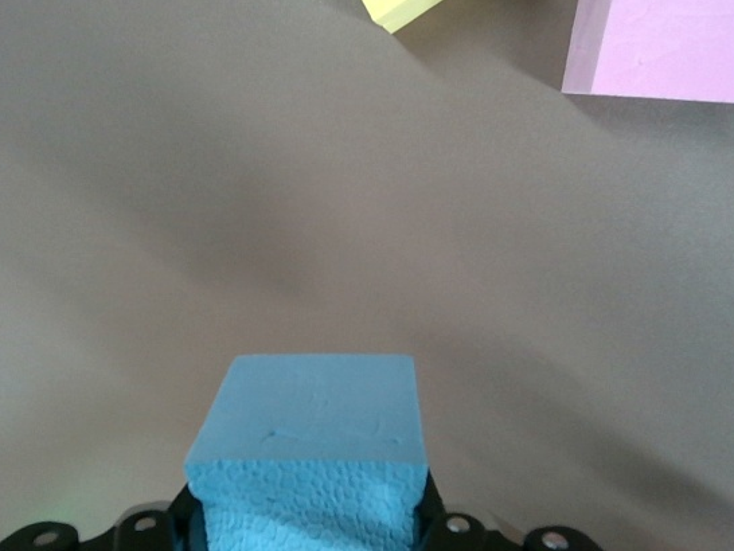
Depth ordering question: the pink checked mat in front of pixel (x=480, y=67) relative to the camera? not found
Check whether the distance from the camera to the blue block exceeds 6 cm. yes
